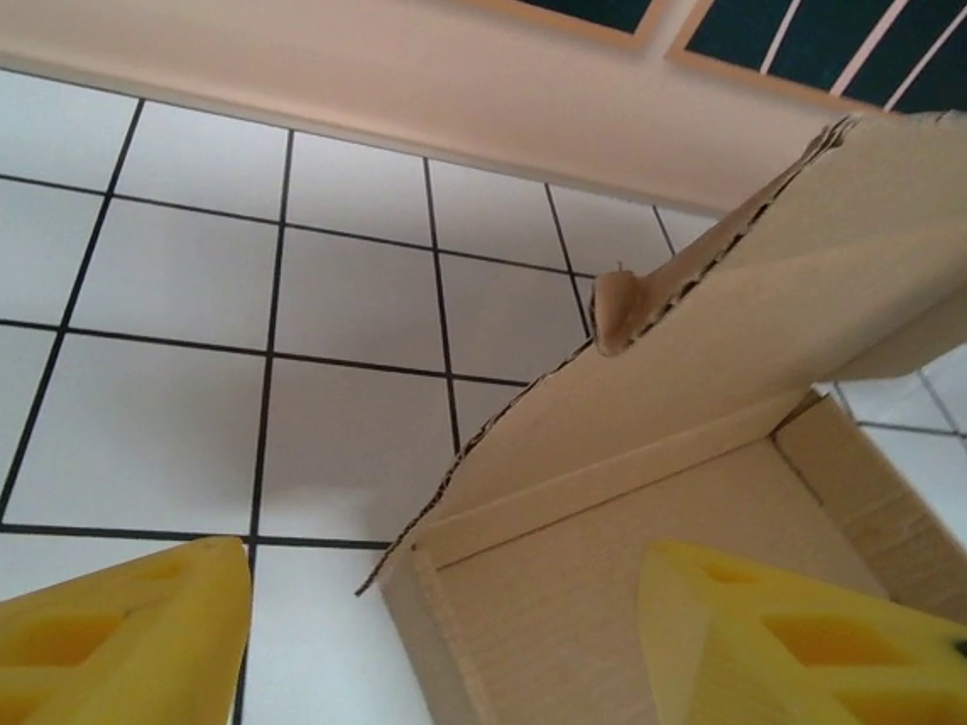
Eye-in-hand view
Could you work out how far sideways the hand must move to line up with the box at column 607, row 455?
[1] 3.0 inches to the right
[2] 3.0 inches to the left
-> [1]
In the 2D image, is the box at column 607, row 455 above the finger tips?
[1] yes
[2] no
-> [1]
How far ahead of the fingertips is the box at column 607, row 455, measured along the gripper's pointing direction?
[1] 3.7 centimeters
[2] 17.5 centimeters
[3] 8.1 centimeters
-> [2]
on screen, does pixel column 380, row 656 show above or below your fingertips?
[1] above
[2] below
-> [2]
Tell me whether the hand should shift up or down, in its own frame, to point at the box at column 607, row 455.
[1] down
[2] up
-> [1]
